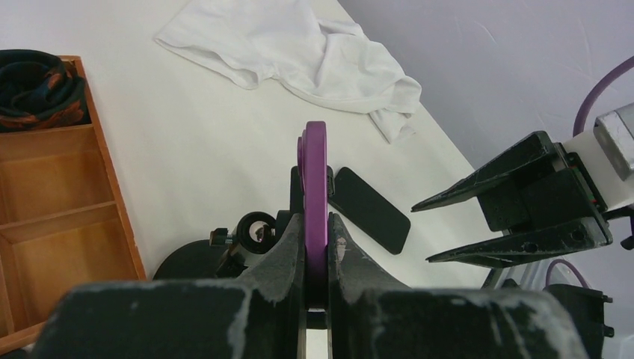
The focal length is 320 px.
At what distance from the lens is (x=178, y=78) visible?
17.29 inches

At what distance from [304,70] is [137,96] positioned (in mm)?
253

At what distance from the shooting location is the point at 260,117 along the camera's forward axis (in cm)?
47.6

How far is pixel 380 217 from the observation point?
0.49m

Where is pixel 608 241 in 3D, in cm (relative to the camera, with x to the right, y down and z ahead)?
(20.1, 4.2, 22.4)

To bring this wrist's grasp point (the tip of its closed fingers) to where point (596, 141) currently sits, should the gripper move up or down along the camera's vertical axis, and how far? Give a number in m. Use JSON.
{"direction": "up", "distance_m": 0.047}

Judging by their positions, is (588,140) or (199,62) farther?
(199,62)

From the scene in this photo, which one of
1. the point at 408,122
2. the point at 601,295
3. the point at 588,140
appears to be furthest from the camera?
the point at 408,122

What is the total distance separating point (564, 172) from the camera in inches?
9.65

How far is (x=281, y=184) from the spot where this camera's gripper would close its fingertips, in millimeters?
300

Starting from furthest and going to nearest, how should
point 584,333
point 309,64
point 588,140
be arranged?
point 309,64
point 584,333
point 588,140

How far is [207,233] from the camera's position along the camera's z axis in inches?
14.57

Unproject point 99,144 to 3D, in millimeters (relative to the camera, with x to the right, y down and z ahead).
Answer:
(-217, -35, 311)

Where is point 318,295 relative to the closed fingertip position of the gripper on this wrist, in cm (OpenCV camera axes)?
(0.1, 1.8, -4.5)

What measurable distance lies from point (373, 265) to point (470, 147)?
2.399 ft

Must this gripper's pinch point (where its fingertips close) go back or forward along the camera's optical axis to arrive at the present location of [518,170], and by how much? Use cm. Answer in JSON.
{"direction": "forward", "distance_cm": 12.4}

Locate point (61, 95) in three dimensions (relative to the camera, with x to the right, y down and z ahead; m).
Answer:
(-0.240, -0.079, 0.295)

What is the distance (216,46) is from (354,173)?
0.929ft

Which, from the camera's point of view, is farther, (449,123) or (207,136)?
(449,123)

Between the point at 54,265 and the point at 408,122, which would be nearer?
the point at 54,265

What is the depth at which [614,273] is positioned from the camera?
2.164 ft

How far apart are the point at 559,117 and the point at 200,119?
63.0cm

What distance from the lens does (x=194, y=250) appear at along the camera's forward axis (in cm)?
34.3

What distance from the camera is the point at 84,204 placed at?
12.68 inches

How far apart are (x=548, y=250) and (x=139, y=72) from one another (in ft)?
1.59

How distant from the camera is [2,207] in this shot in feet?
0.93

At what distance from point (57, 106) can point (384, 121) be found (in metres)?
0.46
